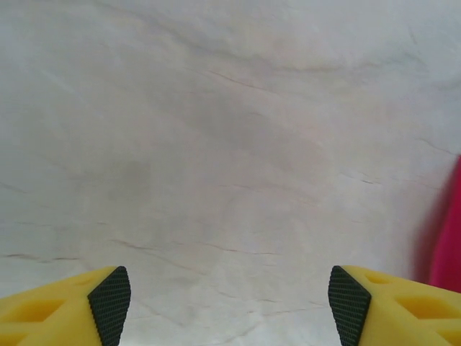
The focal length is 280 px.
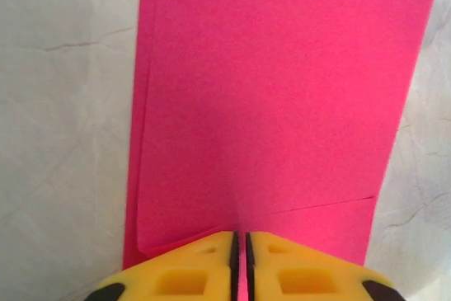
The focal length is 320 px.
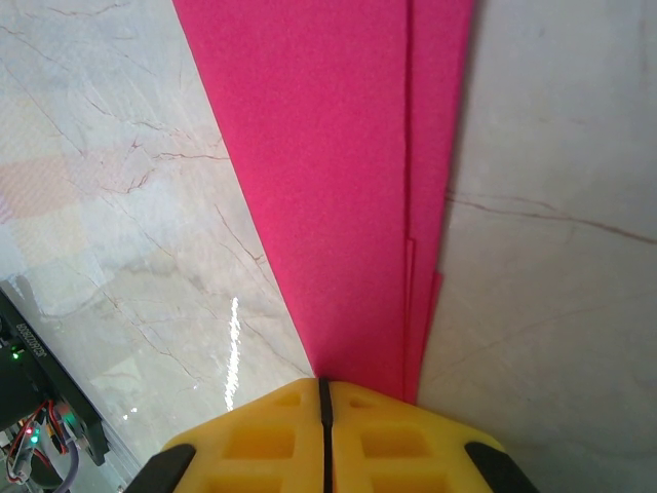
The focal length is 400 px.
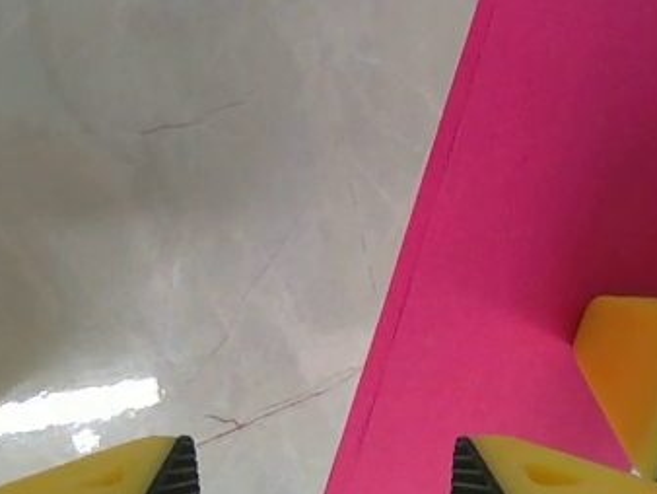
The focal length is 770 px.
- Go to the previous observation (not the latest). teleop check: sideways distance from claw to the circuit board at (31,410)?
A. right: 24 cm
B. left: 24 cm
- B. left: 24 cm
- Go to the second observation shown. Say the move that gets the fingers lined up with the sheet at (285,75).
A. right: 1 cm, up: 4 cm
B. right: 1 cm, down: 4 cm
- A. right: 1 cm, up: 4 cm
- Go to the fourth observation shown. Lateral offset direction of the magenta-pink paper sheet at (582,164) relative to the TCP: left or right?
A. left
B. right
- B. right
